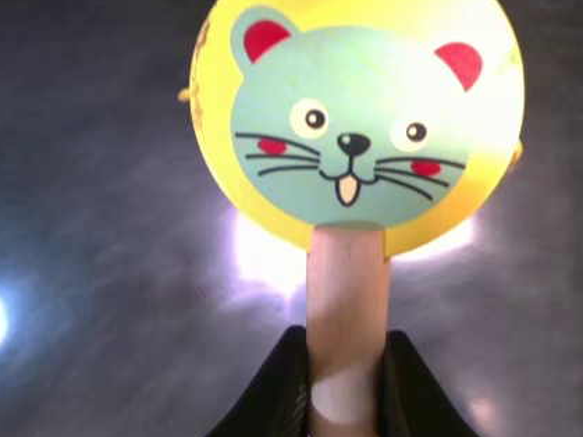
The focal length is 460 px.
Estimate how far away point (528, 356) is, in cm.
22.9
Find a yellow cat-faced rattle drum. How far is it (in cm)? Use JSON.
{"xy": [355, 93], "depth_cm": 7.3}
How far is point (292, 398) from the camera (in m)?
0.070
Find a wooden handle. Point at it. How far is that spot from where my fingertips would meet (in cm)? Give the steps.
Where the fingertips would meet: at (349, 336), depth ~ 9.9 cm
Wooden handle: at (348, 266), depth ~ 7.8 cm
Ahead = object depth - fingertip depth = 7.8 - 9.9 = -2.1 cm
Right of the fingertips ~ 0.0 cm
Down from the fingertips ~ -1.8 cm
Total distance = sqrt(ahead**2 + right**2 + down**2) = sqrt((-2.1)**2 + 0.0**2 + (-1.8)**2) = 2.8 cm
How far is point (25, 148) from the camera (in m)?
0.201
